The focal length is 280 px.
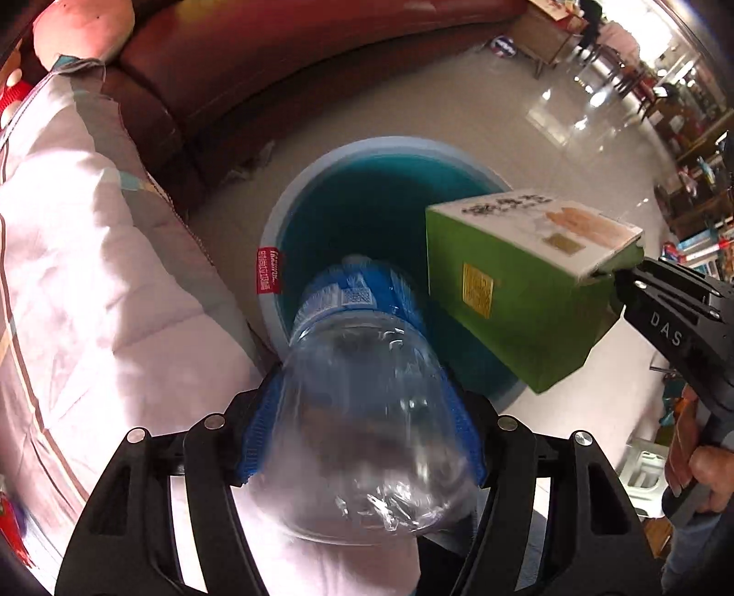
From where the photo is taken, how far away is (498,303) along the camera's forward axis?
0.352ft

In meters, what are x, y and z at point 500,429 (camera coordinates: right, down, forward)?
(0.043, 0.039, 0.070)

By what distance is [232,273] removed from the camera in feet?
1.95

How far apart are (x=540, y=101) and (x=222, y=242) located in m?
1.59

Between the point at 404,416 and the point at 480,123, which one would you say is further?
the point at 480,123

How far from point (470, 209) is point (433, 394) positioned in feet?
0.29

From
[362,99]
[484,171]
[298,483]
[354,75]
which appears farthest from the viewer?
[362,99]

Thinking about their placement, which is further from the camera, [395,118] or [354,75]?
[395,118]

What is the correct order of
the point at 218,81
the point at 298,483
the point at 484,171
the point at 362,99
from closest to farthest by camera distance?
the point at 298,483 < the point at 484,171 < the point at 218,81 < the point at 362,99

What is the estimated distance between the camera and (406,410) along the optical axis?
0.295ft

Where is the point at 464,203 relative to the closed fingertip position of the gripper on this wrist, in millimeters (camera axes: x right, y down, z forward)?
(56, -85, 5)

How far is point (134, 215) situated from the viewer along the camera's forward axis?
0.395 ft

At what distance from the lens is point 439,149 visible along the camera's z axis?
208 mm

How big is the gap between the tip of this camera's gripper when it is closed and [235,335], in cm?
6.4

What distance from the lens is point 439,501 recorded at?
75mm

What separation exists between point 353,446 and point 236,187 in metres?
0.71

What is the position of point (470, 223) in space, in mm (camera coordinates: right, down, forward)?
(48, -32, 111)

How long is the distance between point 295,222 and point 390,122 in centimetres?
74.4

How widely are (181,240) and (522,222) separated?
7.78 inches

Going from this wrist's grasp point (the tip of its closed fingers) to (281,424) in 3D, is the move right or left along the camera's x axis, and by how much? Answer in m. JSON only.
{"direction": "left", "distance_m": 0.028}

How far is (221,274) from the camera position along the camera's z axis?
589 millimetres

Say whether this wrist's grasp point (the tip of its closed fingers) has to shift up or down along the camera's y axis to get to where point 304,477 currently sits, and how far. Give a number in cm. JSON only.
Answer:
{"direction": "down", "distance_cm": 2.7}

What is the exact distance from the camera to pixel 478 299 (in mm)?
119

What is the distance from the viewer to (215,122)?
1.217 feet

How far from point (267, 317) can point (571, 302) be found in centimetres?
15.8

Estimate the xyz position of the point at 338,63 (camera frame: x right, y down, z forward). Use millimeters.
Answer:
(-44, -515, 457)

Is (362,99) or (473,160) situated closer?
(473,160)
